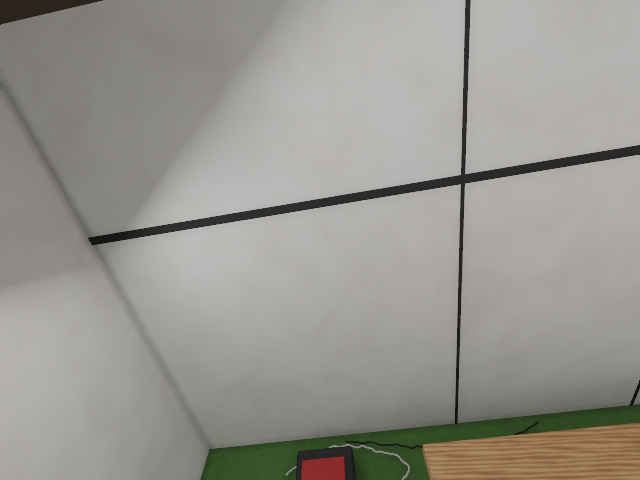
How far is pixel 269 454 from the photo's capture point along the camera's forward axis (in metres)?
2.153

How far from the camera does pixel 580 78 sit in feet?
3.877

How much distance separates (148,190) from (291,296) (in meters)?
0.833

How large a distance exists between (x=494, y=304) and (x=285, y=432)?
1600 mm

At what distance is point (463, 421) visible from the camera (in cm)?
210.9

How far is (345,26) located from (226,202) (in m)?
0.829

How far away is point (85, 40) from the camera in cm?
113.2

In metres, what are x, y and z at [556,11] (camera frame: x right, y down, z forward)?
(0.815, -0.788, 1.089)

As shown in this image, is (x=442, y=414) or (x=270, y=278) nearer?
(x=270, y=278)

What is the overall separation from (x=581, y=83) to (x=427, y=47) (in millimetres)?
608

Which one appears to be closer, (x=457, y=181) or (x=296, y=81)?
(x=296, y=81)

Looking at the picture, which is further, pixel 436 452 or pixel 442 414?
pixel 442 414

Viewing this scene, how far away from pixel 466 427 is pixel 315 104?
7.193 ft

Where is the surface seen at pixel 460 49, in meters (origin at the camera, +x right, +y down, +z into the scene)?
(0.507, -0.688, 1.141)

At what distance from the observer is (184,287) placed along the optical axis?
1.621 metres

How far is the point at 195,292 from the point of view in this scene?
163.5cm

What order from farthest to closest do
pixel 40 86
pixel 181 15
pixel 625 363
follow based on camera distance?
pixel 625 363, pixel 40 86, pixel 181 15

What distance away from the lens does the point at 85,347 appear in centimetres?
138.2

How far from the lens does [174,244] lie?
4.945ft

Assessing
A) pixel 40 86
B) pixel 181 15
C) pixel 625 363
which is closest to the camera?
pixel 181 15

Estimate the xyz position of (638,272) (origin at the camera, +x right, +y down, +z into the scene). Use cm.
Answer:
(158.4, 16.2, 157.1)

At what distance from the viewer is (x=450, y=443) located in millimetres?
1332

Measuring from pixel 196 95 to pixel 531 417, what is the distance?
2.669 m
